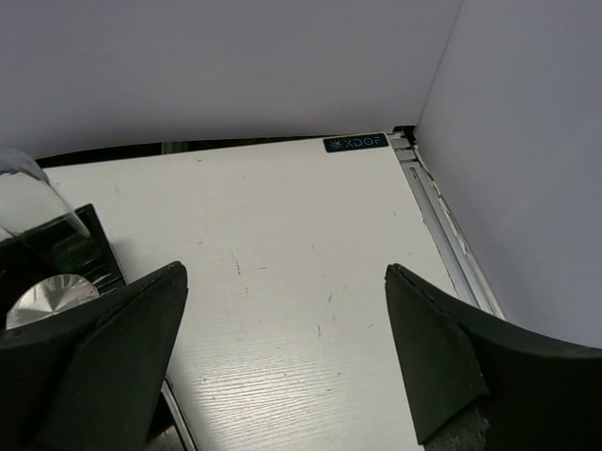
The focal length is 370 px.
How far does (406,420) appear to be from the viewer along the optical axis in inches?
15.58

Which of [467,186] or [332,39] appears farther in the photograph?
[467,186]

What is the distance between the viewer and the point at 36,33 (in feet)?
1.50

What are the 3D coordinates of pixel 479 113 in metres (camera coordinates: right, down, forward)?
(0.239, -0.158, 0.490)

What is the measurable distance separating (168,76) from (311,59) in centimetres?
20.8

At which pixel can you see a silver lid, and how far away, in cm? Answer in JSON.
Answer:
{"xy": [47, 296], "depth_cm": 30.0}

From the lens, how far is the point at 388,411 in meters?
0.40

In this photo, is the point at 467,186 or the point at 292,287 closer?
the point at 292,287

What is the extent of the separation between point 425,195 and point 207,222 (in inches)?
13.50

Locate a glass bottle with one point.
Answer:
(28, 201)

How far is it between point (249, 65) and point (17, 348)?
535 millimetres

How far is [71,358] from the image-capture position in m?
0.07

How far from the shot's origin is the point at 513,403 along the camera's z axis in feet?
0.20

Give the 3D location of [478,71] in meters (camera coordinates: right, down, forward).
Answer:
(0.232, -0.209, 0.478)

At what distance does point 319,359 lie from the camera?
1.409 ft

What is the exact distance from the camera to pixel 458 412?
82mm

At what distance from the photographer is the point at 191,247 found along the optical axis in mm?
508

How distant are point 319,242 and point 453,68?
0.32 m
